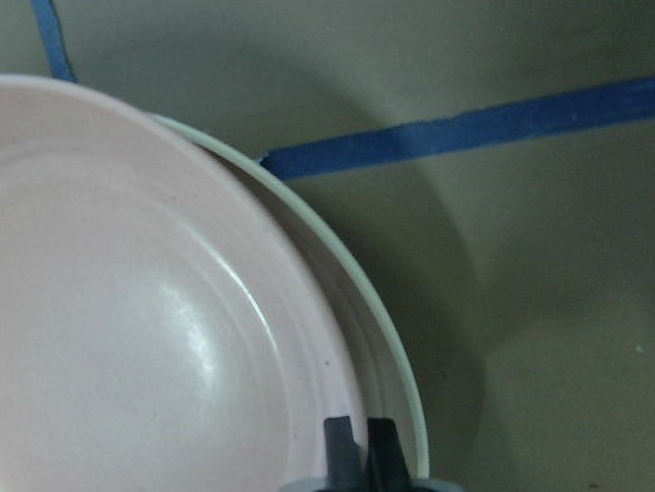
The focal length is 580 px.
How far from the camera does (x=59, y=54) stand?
0.20m

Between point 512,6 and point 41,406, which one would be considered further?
point 41,406

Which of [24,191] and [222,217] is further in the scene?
[24,191]

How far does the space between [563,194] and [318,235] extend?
0.211ft

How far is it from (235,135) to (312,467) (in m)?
0.10

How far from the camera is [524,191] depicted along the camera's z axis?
154 millimetres

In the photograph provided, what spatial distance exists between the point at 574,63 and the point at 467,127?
0.03 m

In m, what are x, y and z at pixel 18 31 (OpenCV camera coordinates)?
(-0.109, -0.075, 0.201)

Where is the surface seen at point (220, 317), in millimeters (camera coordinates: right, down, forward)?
(-31, 21, 167)

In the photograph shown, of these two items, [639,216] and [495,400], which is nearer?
[639,216]

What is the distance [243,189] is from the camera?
5.77 inches

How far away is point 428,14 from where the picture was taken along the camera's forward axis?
15.1 centimetres

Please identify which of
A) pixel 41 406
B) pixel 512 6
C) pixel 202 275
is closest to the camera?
pixel 512 6

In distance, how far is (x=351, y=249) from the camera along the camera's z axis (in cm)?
17.7

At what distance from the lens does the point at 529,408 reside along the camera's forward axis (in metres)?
0.17

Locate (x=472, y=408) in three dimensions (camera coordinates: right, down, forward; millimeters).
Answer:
(44, 50, 177)

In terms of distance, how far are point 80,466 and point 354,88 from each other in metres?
0.15

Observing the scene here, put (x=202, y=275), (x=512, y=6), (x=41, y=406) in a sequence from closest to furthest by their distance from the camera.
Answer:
(x=512, y=6)
(x=202, y=275)
(x=41, y=406)

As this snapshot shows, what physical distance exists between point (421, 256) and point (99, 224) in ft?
0.31

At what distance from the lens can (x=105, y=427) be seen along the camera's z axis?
0.604 ft

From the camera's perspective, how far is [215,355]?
0.555ft

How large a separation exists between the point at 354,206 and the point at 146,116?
6.4 centimetres

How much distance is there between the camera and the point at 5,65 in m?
0.21
